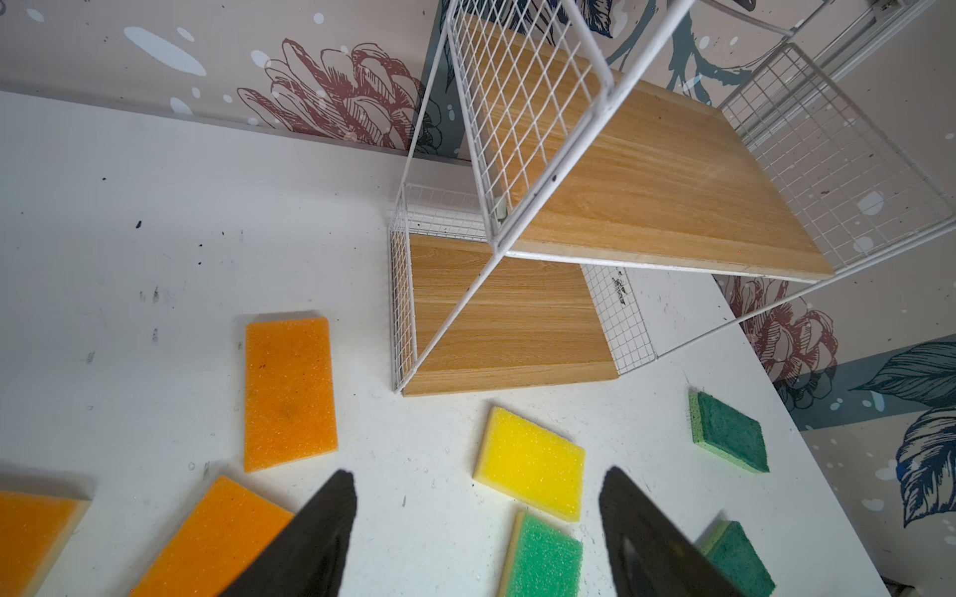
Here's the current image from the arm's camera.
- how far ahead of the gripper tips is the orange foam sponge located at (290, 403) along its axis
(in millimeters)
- approximately 158 millimeters
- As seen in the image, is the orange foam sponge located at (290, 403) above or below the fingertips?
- above
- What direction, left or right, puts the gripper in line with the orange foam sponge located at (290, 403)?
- left
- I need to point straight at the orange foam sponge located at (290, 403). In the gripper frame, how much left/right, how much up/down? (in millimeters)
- 156 millimeters to the left and 121 millimeters down
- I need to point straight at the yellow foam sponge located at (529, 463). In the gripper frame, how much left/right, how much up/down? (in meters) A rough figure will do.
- 0.06 meters to the right and 0.21 meters down
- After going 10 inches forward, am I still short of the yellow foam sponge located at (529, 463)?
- no
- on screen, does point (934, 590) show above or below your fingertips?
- below
